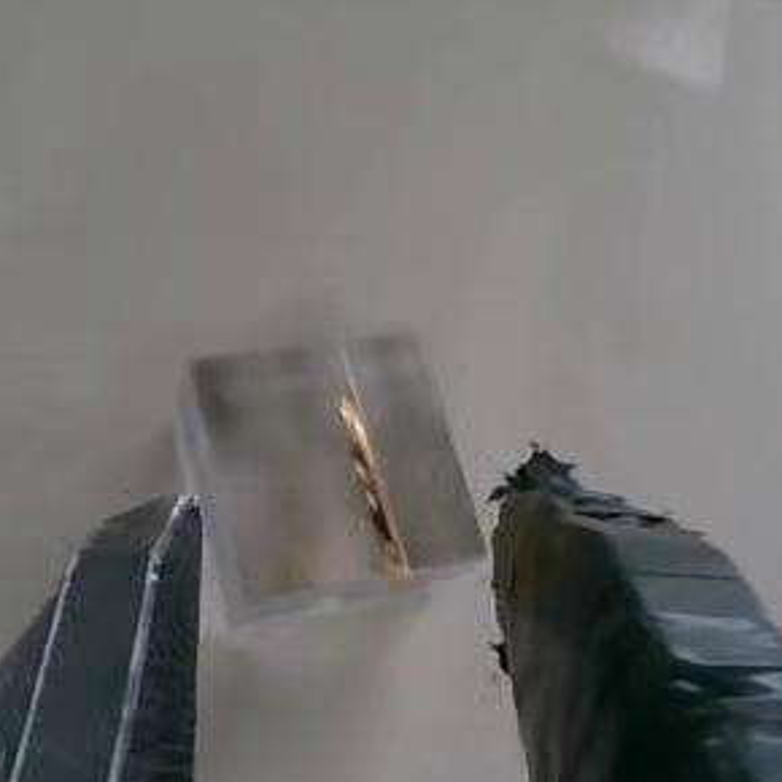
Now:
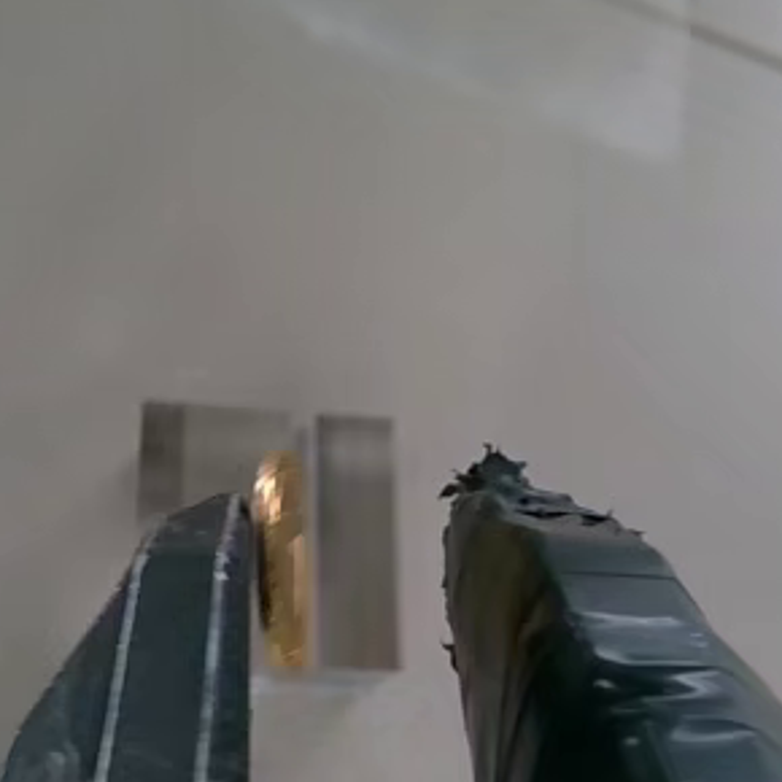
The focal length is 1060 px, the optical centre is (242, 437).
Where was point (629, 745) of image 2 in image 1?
on the gripper
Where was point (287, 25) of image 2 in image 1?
out of view
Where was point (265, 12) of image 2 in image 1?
out of view
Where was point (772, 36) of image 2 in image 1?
out of view
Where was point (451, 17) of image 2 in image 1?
out of view
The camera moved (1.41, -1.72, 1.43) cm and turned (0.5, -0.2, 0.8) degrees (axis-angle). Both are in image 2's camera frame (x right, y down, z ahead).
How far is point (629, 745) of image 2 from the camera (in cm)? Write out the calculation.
Same point in image 1: it moves with the camera, so can't triangulate
Depth by eye ≈ 6.2 cm
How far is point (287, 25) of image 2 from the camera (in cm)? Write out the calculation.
Same point in image 1: out of view, so can't triangulate
Depth by eye ≈ 19.1 cm
